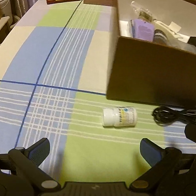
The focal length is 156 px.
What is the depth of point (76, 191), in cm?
5.5
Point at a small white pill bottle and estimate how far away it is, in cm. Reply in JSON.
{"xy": [119, 116], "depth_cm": 20.5}
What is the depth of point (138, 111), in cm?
23.8
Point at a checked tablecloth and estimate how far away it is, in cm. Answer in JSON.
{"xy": [49, 70], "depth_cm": 26.5}
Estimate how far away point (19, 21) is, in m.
0.34
